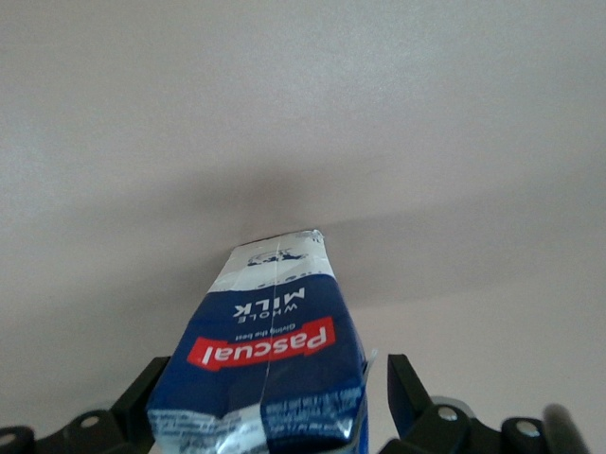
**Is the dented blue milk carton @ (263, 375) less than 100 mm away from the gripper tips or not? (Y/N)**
Y

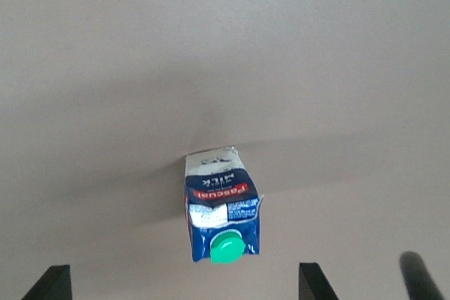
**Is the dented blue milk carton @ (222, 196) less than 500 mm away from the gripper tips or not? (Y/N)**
Y

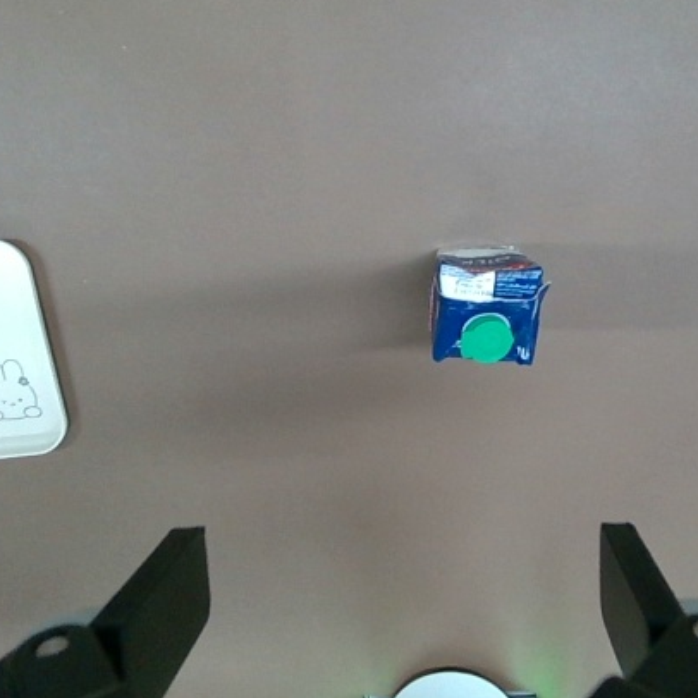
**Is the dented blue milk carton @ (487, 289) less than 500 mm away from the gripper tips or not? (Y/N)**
Y

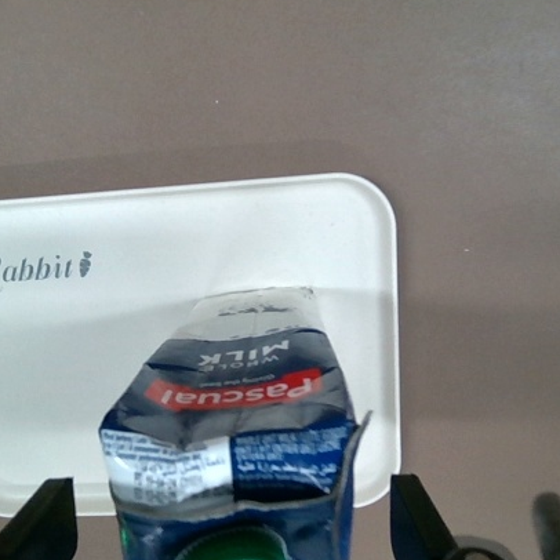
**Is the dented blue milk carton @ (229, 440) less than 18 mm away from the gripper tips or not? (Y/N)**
N

